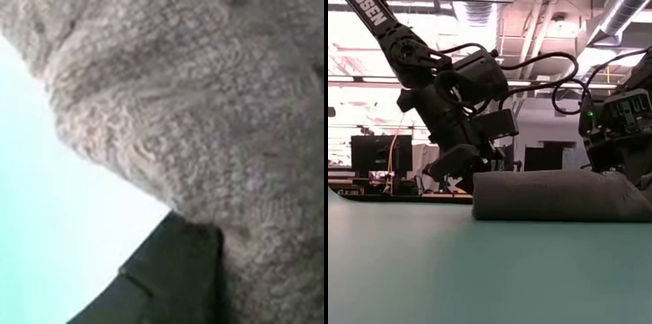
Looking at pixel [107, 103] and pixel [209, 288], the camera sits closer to pixel [209, 288].
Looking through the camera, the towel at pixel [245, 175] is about 8.6cm away.
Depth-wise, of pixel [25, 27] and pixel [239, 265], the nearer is pixel [239, 265].
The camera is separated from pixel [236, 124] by 8.9cm.
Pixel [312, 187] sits 8.9cm from the camera.
